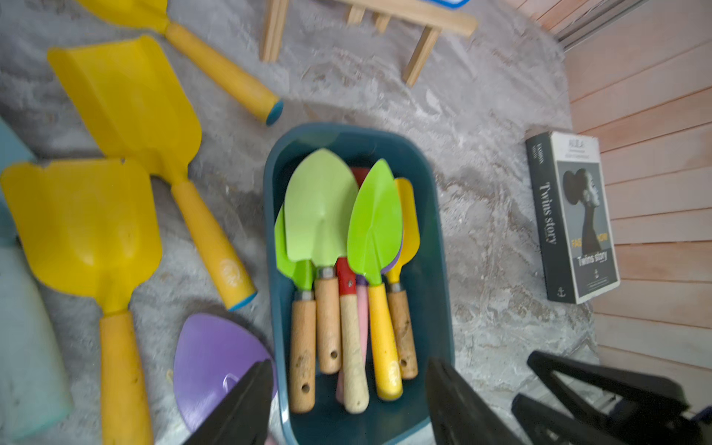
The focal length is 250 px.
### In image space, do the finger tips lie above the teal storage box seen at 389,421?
yes

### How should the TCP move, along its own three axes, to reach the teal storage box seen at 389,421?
right by 0.034 meters, down by 0.143 meters, forward by 0.056 meters

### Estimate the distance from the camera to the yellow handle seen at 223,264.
~0.186 meters

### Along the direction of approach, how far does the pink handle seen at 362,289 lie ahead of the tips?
~0.130 meters

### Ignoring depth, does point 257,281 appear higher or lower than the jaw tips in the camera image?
higher

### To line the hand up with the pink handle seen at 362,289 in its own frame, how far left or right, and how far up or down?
right by 0.012 meters, down by 0.073 meters

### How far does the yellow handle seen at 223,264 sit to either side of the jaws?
left by 0.094 meters

